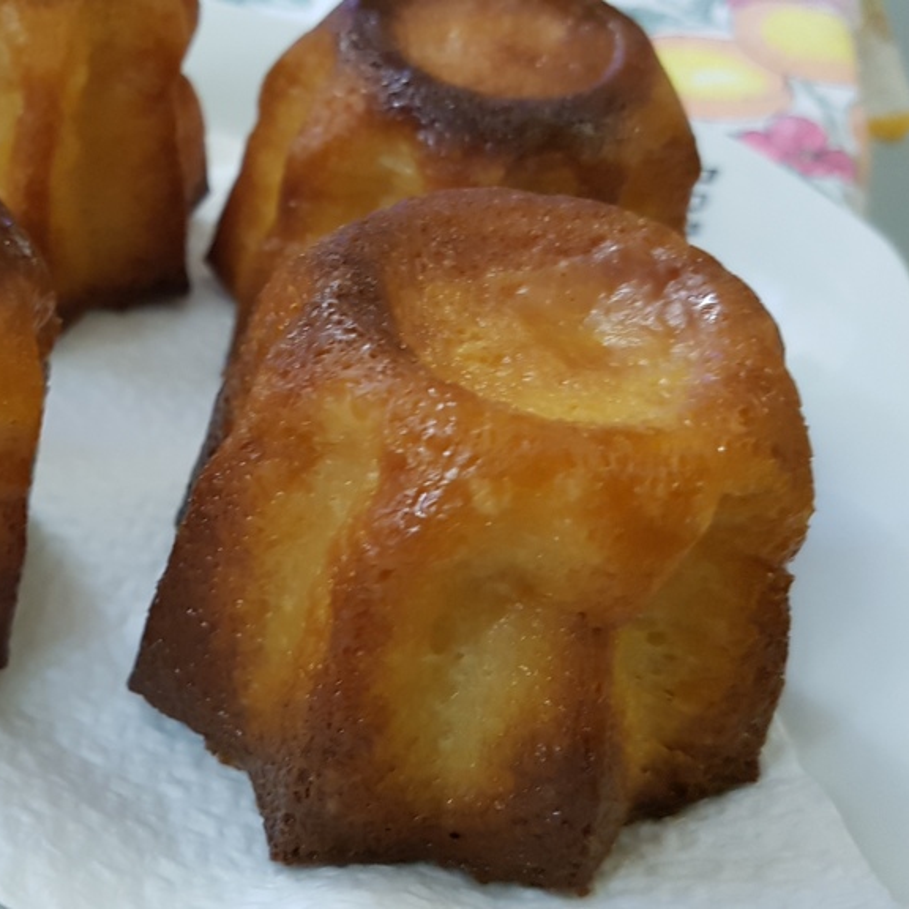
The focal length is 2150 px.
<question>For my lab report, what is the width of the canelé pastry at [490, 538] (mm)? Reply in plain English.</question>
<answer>The span of the canelé pastry at [490, 538] from edge to edge is 52 mm.</answer>
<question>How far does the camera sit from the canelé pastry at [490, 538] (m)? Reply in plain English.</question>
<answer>Relative to the camera, the canelé pastry at [490, 538] sits at a depth of 0.173 m.</answer>
